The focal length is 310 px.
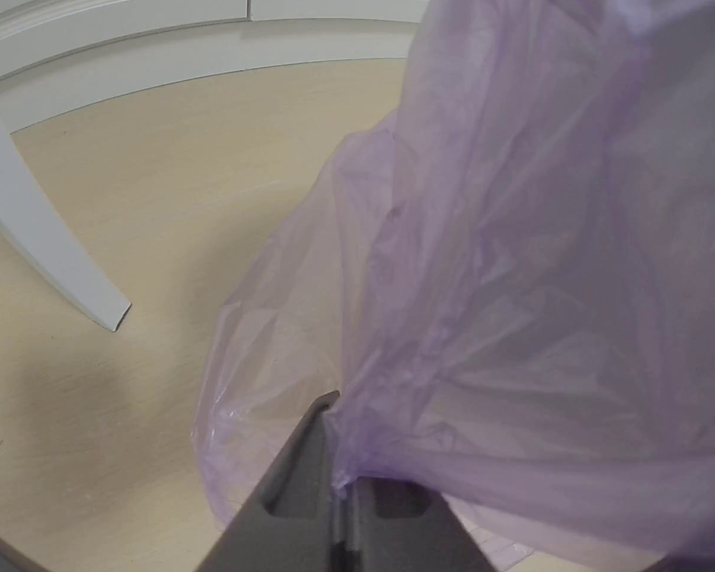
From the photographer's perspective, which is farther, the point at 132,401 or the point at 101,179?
the point at 101,179

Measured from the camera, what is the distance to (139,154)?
268 millimetres

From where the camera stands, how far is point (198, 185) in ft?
0.87

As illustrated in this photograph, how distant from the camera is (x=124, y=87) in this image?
0.30 m

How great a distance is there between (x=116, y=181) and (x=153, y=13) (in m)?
0.23

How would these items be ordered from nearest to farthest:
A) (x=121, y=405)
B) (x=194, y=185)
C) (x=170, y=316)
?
(x=121, y=405)
(x=170, y=316)
(x=194, y=185)

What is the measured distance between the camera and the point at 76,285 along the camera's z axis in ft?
0.45

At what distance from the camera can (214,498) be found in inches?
6.15

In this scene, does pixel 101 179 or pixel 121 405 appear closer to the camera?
pixel 121 405

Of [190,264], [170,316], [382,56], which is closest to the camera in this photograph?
[170,316]

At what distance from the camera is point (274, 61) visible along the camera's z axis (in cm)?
39.9

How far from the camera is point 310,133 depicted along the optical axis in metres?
0.34

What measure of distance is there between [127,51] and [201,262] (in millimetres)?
330

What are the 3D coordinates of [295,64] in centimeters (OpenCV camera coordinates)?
(-10.2, -36.6, 42.3)

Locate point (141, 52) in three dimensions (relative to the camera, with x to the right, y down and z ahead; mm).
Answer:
(-286, -298, 274)

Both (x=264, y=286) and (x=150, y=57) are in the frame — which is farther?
(x=150, y=57)

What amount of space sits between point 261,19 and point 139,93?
0.672ft

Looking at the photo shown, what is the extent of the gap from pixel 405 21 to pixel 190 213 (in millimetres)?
516

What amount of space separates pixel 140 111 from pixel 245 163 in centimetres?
18.9

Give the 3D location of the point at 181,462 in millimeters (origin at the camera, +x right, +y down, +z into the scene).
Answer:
(-107, 113, 163)

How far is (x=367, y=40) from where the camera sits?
444 mm

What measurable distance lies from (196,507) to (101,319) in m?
0.14

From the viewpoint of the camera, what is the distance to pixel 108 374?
17.4cm
